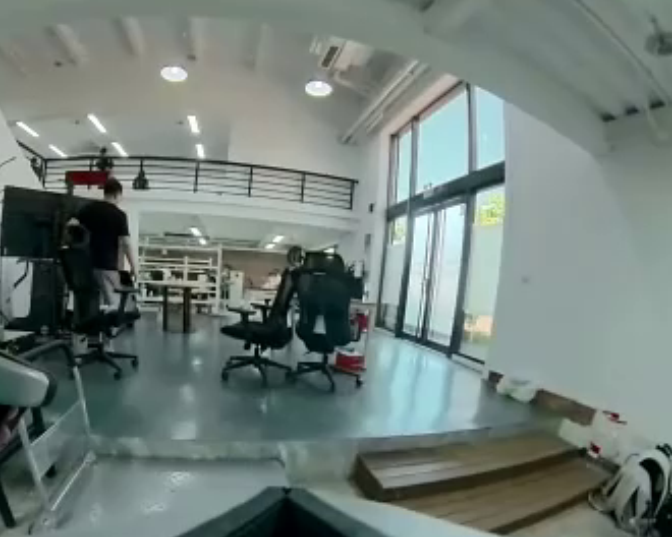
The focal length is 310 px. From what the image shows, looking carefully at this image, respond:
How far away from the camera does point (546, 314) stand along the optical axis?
280.2 centimetres

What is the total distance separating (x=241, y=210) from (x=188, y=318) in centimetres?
316.3

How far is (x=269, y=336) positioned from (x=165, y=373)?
984 mm

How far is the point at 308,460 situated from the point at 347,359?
5.358ft

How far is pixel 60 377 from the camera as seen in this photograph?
1.728 metres

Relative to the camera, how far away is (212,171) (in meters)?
6.662

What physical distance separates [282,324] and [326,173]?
19.001ft

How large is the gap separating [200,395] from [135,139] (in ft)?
22.834

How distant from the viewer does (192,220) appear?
261.32 inches

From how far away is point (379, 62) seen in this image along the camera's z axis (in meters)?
5.856

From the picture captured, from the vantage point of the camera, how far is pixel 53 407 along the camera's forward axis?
1.285 meters

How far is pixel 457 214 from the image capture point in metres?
4.813

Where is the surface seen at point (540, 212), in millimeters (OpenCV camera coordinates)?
(2131, -646, 3038)

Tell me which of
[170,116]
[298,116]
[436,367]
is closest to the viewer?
[436,367]

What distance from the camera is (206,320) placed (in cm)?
540.5

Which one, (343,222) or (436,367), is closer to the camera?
(436,367)

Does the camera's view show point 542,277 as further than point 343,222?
No

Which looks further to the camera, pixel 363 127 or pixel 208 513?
pixel 363 127

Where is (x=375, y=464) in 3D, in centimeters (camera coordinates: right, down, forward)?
(25.3, 108.2, 150.1)

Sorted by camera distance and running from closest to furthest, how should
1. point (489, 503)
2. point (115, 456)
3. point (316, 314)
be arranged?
1. point (115, 456)
2. point (489, 503)
3. point (316, 314)

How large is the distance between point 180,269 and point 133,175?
251.5 centimetres

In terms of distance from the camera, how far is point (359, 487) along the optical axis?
1499 mm

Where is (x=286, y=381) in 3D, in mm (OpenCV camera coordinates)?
(-419, 968, 2491)
